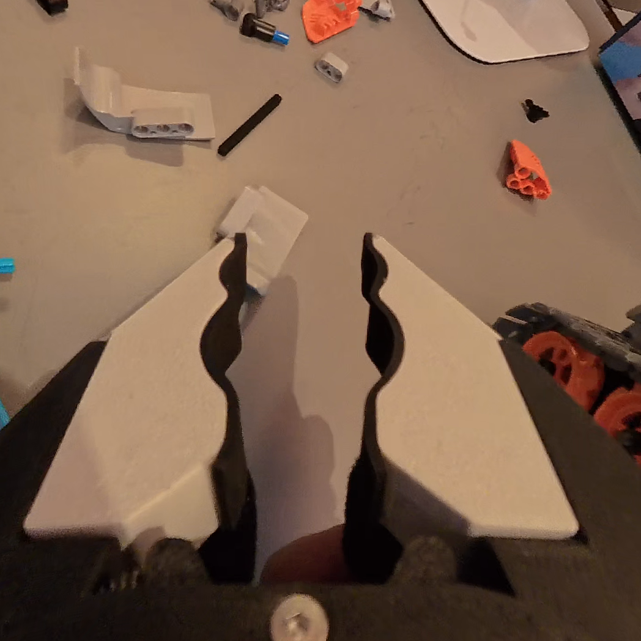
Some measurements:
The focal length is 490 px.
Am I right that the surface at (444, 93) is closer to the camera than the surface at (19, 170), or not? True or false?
false
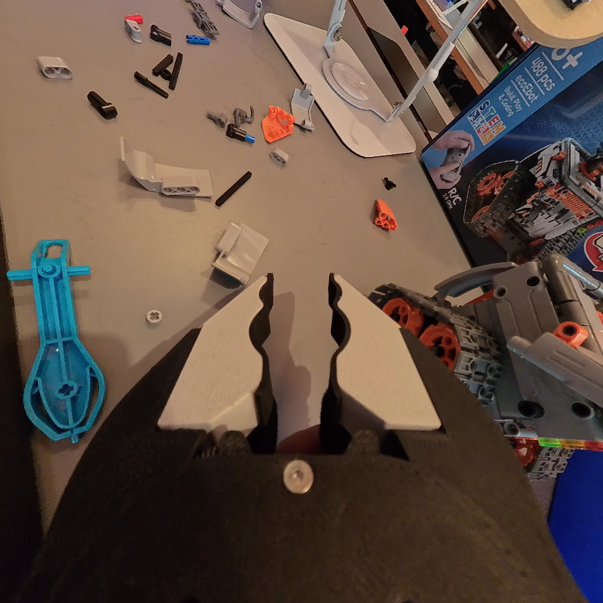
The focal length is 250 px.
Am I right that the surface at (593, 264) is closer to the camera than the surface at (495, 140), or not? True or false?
true
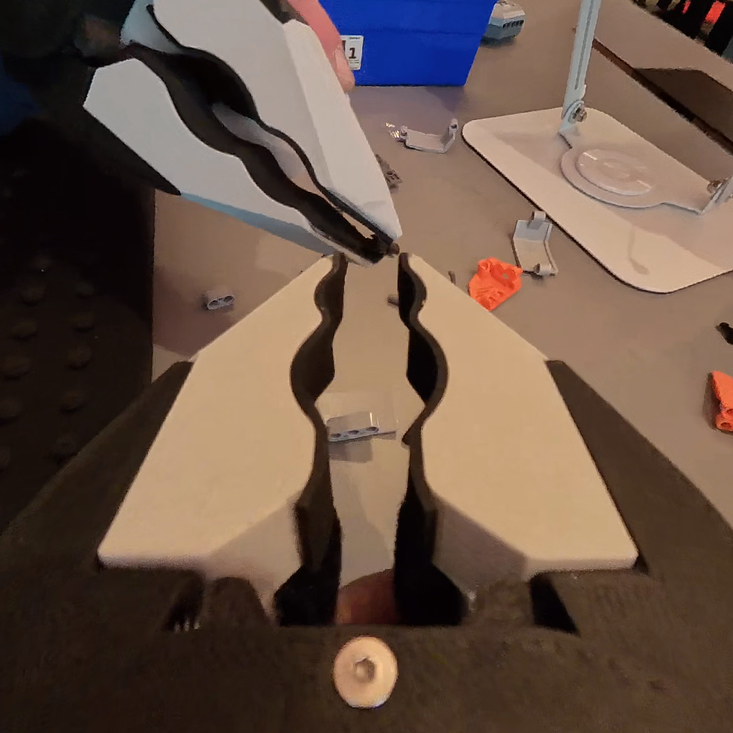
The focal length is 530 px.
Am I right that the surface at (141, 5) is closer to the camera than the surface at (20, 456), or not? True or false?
true
